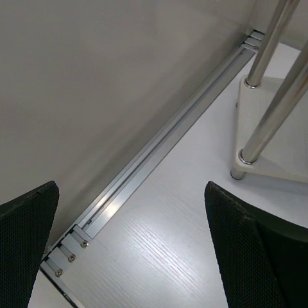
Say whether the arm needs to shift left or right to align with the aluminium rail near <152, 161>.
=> Right, as far as I can tell.
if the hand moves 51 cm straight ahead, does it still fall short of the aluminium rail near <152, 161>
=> no
